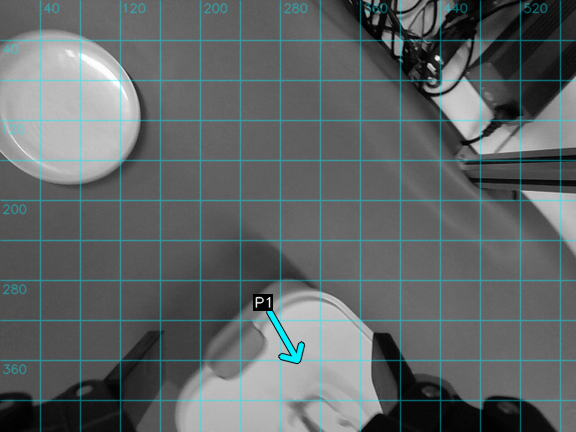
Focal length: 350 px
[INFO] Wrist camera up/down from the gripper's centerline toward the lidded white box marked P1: Down.
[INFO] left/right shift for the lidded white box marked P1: 17 millimeters to the right.
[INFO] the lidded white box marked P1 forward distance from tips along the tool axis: 219 millimeters.
